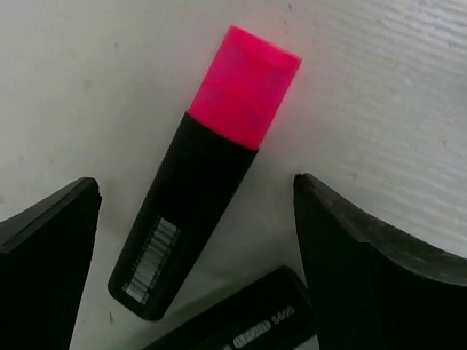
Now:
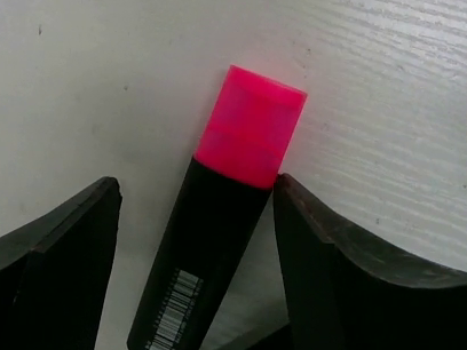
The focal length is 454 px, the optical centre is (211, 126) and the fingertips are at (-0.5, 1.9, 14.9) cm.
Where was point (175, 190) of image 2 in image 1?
[165, 143]
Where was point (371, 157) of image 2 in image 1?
[350, 113]
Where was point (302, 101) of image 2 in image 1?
[297, 65]
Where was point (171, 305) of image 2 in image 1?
[149, 251]
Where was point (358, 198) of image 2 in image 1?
[337, 154]
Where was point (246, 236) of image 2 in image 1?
[231, 191]
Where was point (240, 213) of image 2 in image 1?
[227, 169]
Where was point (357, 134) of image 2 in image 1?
[337, 90]
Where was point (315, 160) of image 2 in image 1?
[296, 116]
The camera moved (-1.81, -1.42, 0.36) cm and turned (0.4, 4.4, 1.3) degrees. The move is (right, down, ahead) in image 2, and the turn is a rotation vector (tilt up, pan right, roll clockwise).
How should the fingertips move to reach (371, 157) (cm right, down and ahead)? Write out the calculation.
In image 1: (350, 113)
Lens distortion: small
Without the rotation = (350, 113) rotated by (-0.4, -4.4, -1.3) degrees = (312, 114)
Shift in x = 312 - 371 = -59 px
Pixels from centre = 312 - 211 = 101 px
Depth = (focal length × move right - pixels from centre × move ahead) / shift = (454 × (-1.81) - 101 × 0.36) / (-59) = (-821.74 - 36.36) / (-59) = -858.1 / (-59) = 14.5 cm
Right of the camera = (x - centre x) × depth / focal length = (371 - 211) × 14.5 / 454 = 5.1 cm
Down from the camera = (y - centre y) × depth / focal length = (157 - 126) × 14.5 / 454 = 1.0 cm
Offset = (right, down, depth) - fingertips = (5.1, 1.0, 14.5) - (-0.5, 1.9, 14.9) = (5.6, -0.9, -0.4) cm
If I closed now, would that point be between the fingertips? no
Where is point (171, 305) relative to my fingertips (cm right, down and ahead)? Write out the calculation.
In image 1: (149, 251)
Lens distortion: small
Without the rotation = (149, 251) rotated by (-0.4, -4.4, -1.3) degrees = (116, 258)
Shift in x = 116 - 171 = -55 px
Pixels from centre = 116 - 211 = -95 px
Depth = (focal length × move right - pixels from centre × move ahead) / shift = (454 × (-1.81) - (-95) × 0.36) / (-55) = (-821.74 - (-34.2)) / (-55) = -787.54 / (-55) = 14.3 cm
Right of the camera = (x - centre x) × depth / focal length = (171 - 211) × 14.3 / 454 = -1.3 cm
Down from the camera = (y - centre y) × depth / focal length = (305 - 126) × 14.3 / 454 = 5.6 cm
Offset = (right, down, depth) - fingertips = (-1.3, 5.6, 14.3) - (-0.5, 1.9, 14.9) = (-0.8, 3.7, -0.6) cm
If I closed now, would that point be between the fingertips? no
